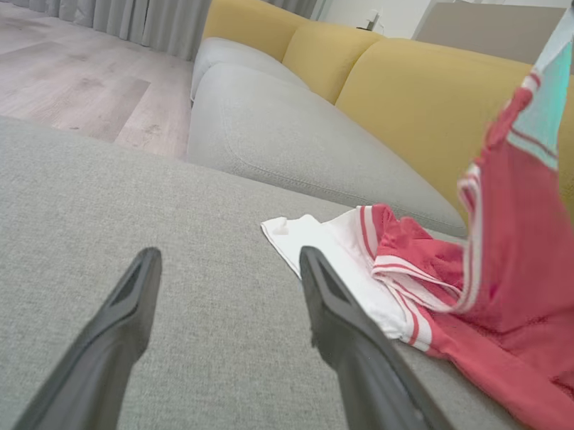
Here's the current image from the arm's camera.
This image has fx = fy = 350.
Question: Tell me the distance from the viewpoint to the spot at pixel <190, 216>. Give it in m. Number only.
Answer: 0.283

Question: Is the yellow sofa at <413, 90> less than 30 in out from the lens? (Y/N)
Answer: N

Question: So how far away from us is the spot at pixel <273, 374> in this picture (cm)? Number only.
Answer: 18.5

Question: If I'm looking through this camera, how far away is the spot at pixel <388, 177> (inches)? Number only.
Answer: 29.5

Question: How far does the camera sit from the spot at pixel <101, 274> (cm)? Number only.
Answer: 19.1

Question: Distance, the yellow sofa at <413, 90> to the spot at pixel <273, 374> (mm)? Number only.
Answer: 1163

